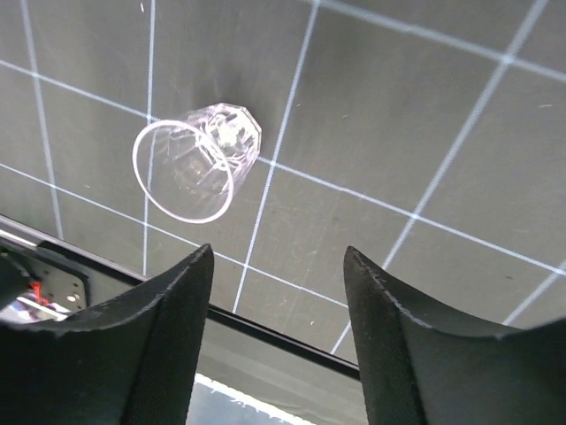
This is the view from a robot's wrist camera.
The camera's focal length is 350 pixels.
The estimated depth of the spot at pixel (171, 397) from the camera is 9 cm.
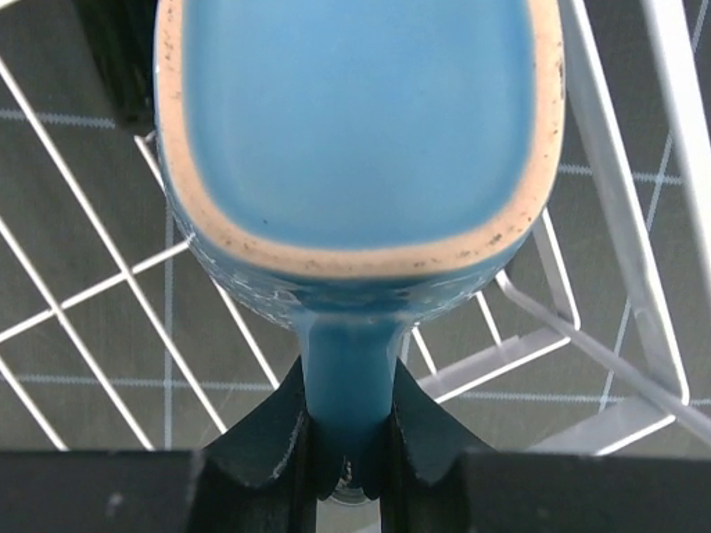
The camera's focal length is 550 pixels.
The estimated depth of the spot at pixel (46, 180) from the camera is 21 cm.
